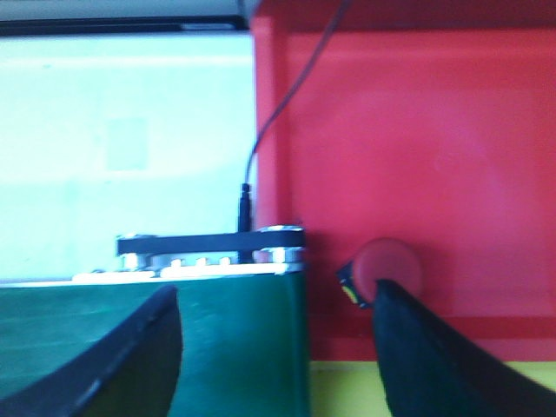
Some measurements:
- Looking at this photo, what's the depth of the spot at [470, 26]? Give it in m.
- 0.324 metres
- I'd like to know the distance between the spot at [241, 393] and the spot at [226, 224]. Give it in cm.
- 12.0 centimetres
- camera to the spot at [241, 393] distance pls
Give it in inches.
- 8.9 inches
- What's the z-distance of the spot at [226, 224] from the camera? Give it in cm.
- 31.1 centimetres
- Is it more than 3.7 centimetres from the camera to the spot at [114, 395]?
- yes
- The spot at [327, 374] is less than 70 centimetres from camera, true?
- yes
